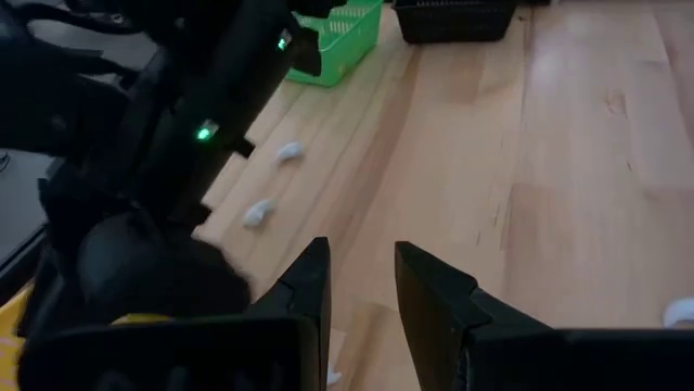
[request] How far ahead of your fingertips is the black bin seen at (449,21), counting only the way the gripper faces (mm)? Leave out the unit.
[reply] 395
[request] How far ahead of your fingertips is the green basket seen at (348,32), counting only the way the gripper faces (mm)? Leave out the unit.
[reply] 364
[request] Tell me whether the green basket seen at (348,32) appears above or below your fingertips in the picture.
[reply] above
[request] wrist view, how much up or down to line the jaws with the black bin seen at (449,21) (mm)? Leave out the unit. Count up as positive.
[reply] 115
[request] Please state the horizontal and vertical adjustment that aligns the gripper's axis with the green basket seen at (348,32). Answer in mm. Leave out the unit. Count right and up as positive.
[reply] -12, 100
